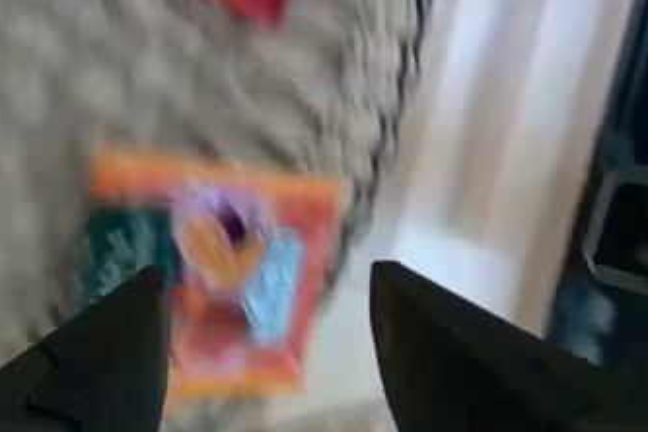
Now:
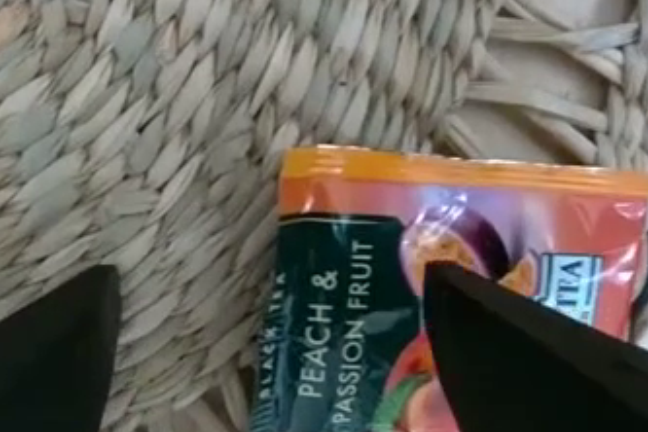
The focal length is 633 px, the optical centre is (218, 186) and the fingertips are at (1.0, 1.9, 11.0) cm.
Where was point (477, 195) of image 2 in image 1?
[226, 190]
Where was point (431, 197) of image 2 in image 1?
[195, 190]
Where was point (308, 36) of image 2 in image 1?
[121, 69]
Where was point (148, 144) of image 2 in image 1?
out of view
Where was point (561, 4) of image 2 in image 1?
[292, 64]
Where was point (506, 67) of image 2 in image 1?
[255, 103]
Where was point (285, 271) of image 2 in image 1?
[95, 234]
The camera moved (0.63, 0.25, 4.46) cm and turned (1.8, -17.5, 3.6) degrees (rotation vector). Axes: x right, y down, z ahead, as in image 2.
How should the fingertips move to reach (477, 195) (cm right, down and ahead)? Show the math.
Match in image 1: (226, 190)
Lens distortion: small
Corrected for the turn = (226, 190) rotated by (-1.8, 17.5, -3.6) degrees = (427, 204)
Parallax in x = 427 - 477 = -50 px
Pixels from centre = 427 - 218 = 209 px
Depth = (focal length * move right - pixels from centre * move ahead) / parallax = (633 * 0.63 - 209 * 4.46) / (-50) = (398.79 - 932.14) / (-50) = -533.35 / (-50) = 10.7 cm
Right of the camera = (x - centre x) * depth / focal length = (477 - 218) * 10.7 / 633 = 4.4 cm
Down from the camera = (y - centre y) * depth / focal length = (195 - 186) * 10.7 / 633 = 0.2 cm
From the fingertips = (right, down, depth) - fingertips = (4.4, 0.2, 10.7) - (1.0, 1.9, 11.0) = (3.4, -1.7, -0.3) cm
Between the fingers? maybe
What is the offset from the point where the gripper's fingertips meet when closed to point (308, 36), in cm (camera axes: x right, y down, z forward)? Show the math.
Match in image 1: (121, 69)
Lens distortion: small
Corrected for the turn = (121, 69) rotated by (-1.8, 17.5, -3.6) degrees = (309, 90)
Parallax in y = 90 - 36 = 54 px
Pixels from centre = 90 - 186 = -96 px
Depth = (focal length * move down - pixels from centre * move ahead) / parallax = (633 * 0.25 - (-96) * 4.46) / 54 = (158.25 - (-428.16)) / 54 = 586.41 / 54 = 10.9 cm
Right of the camera = (x - centre x) * depth / focal length = (308 - 218) * 10.9 / 633 = 1.5 cm
Down from the camera = (y - centre y) * depth / focal length = (36 - 186) * 10.9 / 633 = -2.6 cm
From the fingertips = (right, down, depth) - fingertips = (1.5, -2.6, 10.9) - (1.0, 1.9, 11.0) = (0.5, -4.5, -0.1) cm
Between the fingers? no
